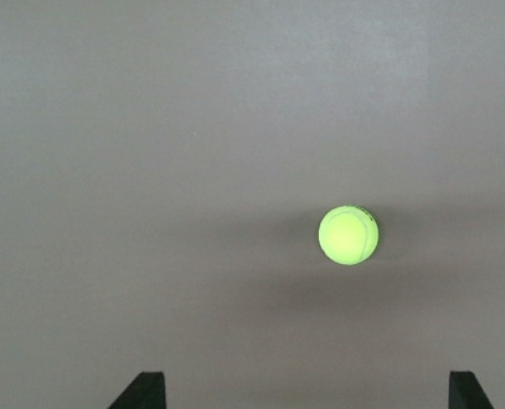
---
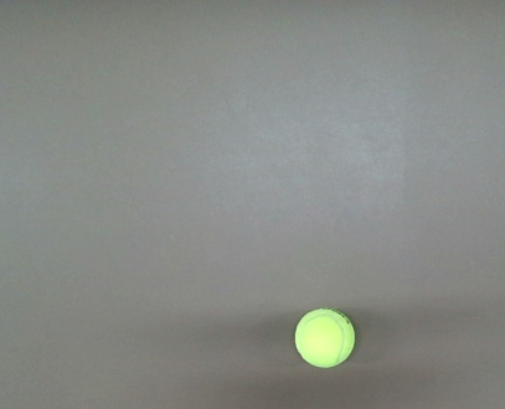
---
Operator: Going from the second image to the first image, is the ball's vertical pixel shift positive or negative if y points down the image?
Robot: Negative
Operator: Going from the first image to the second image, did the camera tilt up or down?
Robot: Up
